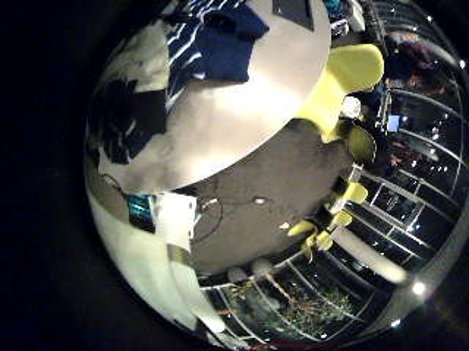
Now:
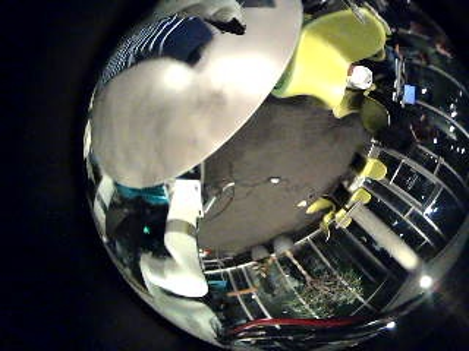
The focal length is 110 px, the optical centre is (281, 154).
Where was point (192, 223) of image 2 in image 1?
[185, 247]
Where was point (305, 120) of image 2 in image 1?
[295, 143]
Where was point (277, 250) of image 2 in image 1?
[256, 273]
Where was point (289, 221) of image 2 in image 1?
[270, 243]
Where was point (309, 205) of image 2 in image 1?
[291, 227]
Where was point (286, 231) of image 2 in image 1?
[266, 254]
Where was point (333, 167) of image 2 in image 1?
[316, 190]
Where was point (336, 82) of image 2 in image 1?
[331, 110]
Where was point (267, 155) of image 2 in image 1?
[255, 174]
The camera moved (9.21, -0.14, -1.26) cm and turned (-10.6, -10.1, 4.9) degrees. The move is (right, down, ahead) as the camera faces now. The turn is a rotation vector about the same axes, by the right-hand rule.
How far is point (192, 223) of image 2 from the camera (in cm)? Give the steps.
Same point in image 1: (185, 247)
Lens distortion: too large to triangulate
Depth ≈ 24.1 cm
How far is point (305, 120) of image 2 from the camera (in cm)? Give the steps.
Same point in image 1: (295, 143)
Lens distortion: small
Corrected for the turn = (295, 143) rotated by (10.6, 10.1, -4.9) degrees = (314, 119)
Disparity in x = 314 - 305 = 9 px, too small to triangulate
Depth ≈ 124.8 cm
